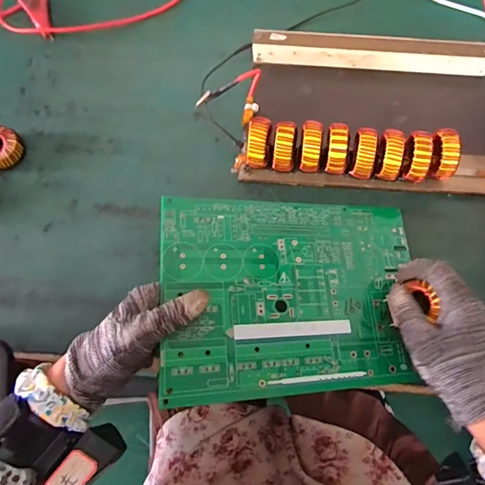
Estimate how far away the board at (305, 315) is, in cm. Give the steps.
Endpoints: (159, 258), (411, 258)
True size ~ 23.7 cm
Size in pixels = 411 - 159 = 252 px
Focal length ~ 400 px
Depth = focal length * true size / size in pixels = 400 * 23.7 / 252 = 37.6 cm
